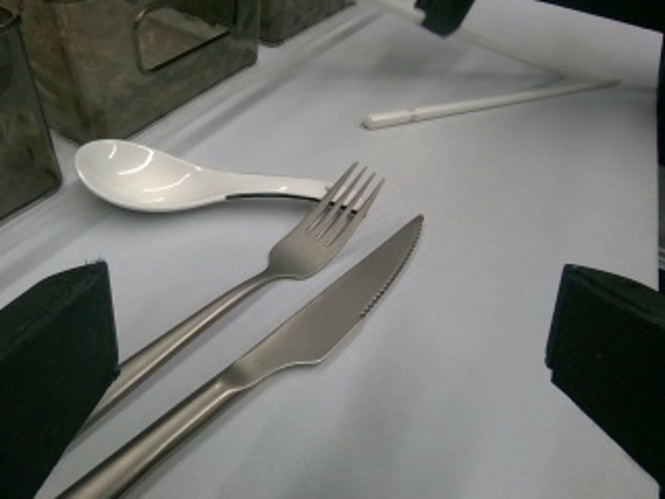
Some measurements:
Camera-to-pixel [291, 63] range? Tell me briefly.
Its depth is about 32.9 cm.
What's the range from the camera to the fork at [285, 254]? Tell me briefly.
Its depth is about 20.0 cm.
Estimate depth: pixel [283, 75]. Tell me briefly.
31.5 cm.
dist the white spoon at [152, 177] to the fork at [285, 254]? Tell me briefly.
7.5 cm
What depth would a depth sensor at the camera report for the white spoon at [152, 177]? Tell me briefly.
Looks like 20.9 cm.
How much more distant from the viewpoint is pixel [508, 306] than the knife at [308, 331]? Tell me briefly.
That's about 3.0 cm.
Distance, the knife at [308, 331] to pixel [231, 59]? Tell me briefly.
About 20.2 cm, straight-line.
